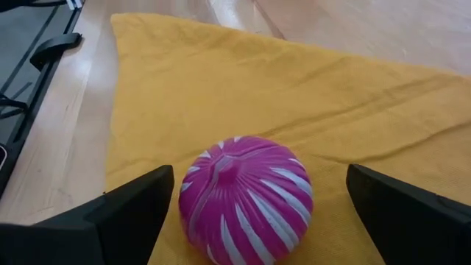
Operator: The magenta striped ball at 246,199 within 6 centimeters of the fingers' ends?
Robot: yes
